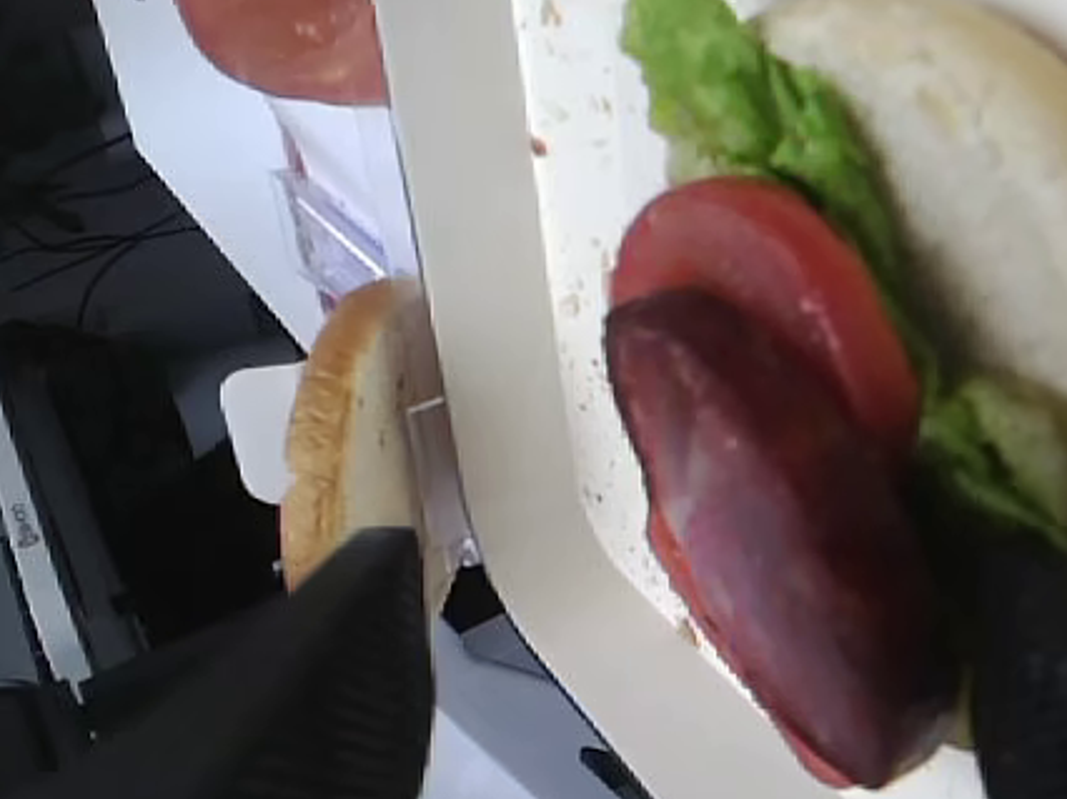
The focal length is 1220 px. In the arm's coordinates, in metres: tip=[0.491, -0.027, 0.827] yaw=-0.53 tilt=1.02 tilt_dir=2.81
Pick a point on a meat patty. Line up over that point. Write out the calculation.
Meat patty: pixel (785, 527)
Spot straight below the gripper: (786, 584)
Gap right in the image: about -0.001 m
Gap up in the image: about 0.008 m
Image right, in the arm's axes = (cos(yaw), sin(yaw)) = (cos(-0.53), sin(-0.53)) = (0.863, -0.506)
Image up, in the arm's axes = (-sin(yaw), cos(yaw)) = (0.506, 0.863)
Move = gap right * image right + gap up * image up = -0.001 * (0.863, -0.506) + 0.008 * (0.506, 0.863) = (0.003, 0.007) m
Goal = tip + move = (0.491, -0.027) + (0.003, 0.007) = (0.494, -0.020) m
Distance to move = sqrt(0.003^2 + 0.007^2) = 0.008 m
Lined up before the move (within 0.02 m)? 0.008 < 0.02, so yes
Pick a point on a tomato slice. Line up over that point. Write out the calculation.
Tomato slice: pixel (760, 289)
Spot straight below the gripper: (786, 584)
Gap right in the image: about -0.016 m
Gap up in the image: about 0.024 m
Image right, in the arm's axes = (cos(yaw), sin(yaw)) = (cos(-0.53), sin(-0.53)) = (0.863, -0.506)
Image up, in the arm's axes = (-sin(yaw), cos(yaw)) = (0.506, 0.863)
Move = gap right * image right + gap up * image up = -0.016 * (0.863, -0.506) + 0.024 * (0.506, 0.863) = (-0.002, 0.029) m
Goal = tip + move = (0.491, -0.027) + (-0.002, 0.029) = (0.489, 0.002) m
Distance to move = sqrt((-0.002)^2 + 0.029^2) = 0.029 m
Lined up before the move (within 0.02 m)? 0.029 >= 0.02, so no
